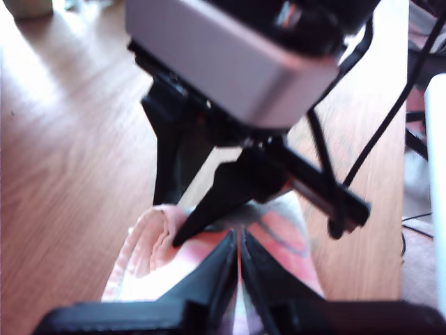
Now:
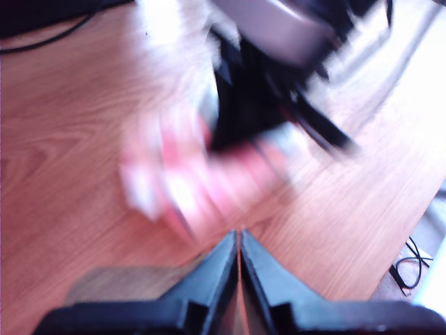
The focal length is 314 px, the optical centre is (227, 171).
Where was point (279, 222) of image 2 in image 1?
hidden
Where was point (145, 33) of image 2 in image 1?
[11, 112]
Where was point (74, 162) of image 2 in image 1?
out of view
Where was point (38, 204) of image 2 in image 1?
out of view
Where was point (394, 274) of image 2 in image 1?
hidden
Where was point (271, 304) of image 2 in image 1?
on the gripper
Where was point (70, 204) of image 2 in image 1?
out of view
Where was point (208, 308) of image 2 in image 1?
on the gripper
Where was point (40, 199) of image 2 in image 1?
out of view
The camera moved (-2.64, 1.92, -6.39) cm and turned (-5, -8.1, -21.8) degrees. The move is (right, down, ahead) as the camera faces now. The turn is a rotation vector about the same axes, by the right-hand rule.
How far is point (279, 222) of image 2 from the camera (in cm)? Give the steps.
Same point in image 1: hidden, so can't triangulate
Estimated depth ≈ 26.9 cm
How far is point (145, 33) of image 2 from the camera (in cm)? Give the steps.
Same point in image 1: (11, 112)
Lens distortion: small
Corrected for the turn = (11, 112) rotated by (5, 8.1, 21.8) degrees = (104, 24)
Disparity in x = 104 − 145 = -41 px
Pixels from centre = 104 − 227 = -123 px
Depth = (focal length × move right − pixels from centre × move ahead) ÷ disparity = (314 × (-2.64) − (-123) × (-6.39)) ÷ (-41) = (-828.96 − 785.97) ÷ (-41) = -1614.93 ÷ (-41) = 39.4 cm
